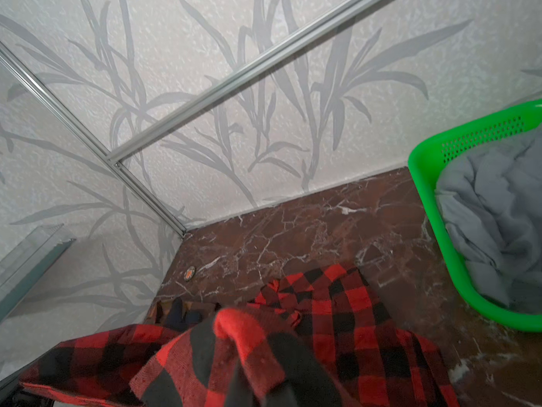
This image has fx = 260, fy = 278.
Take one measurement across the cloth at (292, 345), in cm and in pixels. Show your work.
Actual span ~ 52.5 cm
Edges: (57, 345), (434, 345)
Span in the image = 434 - 57 = 377 px
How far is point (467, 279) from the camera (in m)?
0.35
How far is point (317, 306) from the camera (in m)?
0.54
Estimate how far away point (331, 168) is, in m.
0.78
